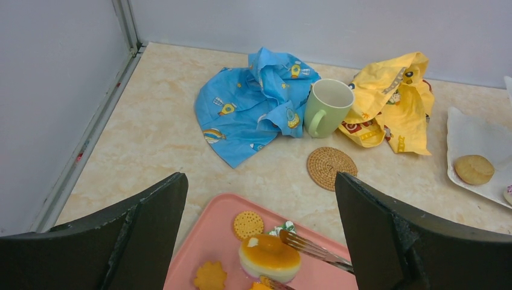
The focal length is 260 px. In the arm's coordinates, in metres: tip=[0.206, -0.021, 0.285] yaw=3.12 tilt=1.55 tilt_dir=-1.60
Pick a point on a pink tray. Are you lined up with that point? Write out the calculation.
Pink tray: pixel (210, 244)
Going straight down, the gripper lands at: (234, 283)
Error right in the image ≈ -0.039 m
Error up in the image ≈ 0.050 m
Image right, in the arm's axes = (cos(yaw), sin(yaw)) = (cos(3.12), sin(3.12)) = (-1.000, 0.022)
Image up, in the arm's axes = (-sin(yaw), cos(yaw)) = (-0.022, -1.000)
Move = error right × image right + error up × image up = -0.039 × (-1.000, 0.022) + 0.050 × (-0.022, -1.000) = (0.038, -0.051) m
Goal = tip + move = (0.206, -0.021) + (0.038, -0.051) = (0.244, -0.072) m
Distance to move = √(0.038² + (-0.051)²) = 0.064 m
Lined up (within 0.02 m)? 0.064 ≥ 0.02, so no
